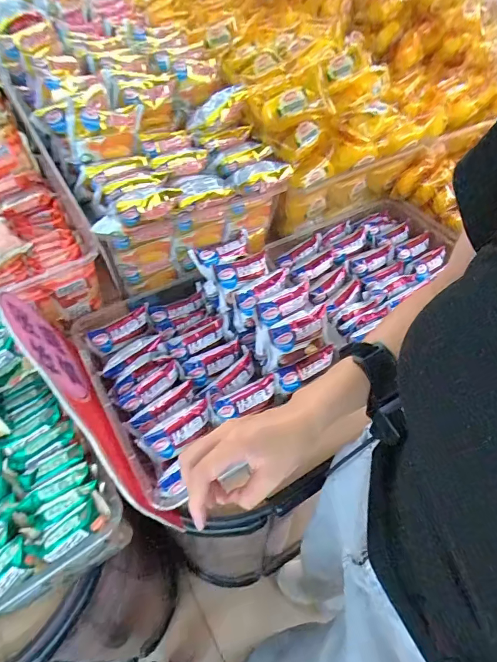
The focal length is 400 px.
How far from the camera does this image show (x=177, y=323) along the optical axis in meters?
0.599

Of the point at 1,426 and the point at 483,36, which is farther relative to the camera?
the point at 483,36

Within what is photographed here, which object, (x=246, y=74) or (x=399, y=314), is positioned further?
(x=246, y=74)

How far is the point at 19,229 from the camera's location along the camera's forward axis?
1.918 feet

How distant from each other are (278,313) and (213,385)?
129 millimetres

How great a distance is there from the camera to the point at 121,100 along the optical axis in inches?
20.77

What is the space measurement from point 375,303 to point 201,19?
609 millimetres

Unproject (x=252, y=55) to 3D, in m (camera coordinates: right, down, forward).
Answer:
(0.007, -0.462, 0.674)

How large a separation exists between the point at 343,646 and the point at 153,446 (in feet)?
1.107

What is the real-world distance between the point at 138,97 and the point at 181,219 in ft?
0.590

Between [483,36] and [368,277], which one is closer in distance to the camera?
[368,277]

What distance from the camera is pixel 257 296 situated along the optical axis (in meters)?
0.558

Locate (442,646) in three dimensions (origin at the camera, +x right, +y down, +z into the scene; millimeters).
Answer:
(152, 247, 315)

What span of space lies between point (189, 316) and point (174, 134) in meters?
0.270

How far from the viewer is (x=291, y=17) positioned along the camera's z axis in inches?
31.09

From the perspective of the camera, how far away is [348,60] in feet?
2.091

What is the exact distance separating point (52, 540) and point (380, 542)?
0.984 feet

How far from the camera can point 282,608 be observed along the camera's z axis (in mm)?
1080

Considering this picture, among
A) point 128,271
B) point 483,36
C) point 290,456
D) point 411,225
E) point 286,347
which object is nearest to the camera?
point 290,456

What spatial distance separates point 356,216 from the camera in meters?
0.766

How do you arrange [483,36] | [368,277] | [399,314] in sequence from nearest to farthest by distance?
[399,314] → [368,277] → [483,36]

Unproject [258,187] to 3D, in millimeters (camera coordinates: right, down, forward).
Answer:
(14, -208, 582)

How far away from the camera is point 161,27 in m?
0.691
